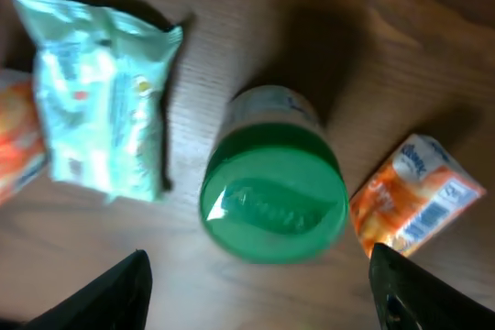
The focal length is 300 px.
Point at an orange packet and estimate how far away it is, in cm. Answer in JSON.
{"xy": [420, 191], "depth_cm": 16.7}
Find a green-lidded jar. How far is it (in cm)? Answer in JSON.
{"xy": [273, 197], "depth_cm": 12.5}
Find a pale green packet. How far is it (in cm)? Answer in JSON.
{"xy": [104, 55], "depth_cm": 15.9}
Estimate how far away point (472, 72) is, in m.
0.18
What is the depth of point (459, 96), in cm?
18.6
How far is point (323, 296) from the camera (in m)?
0.29
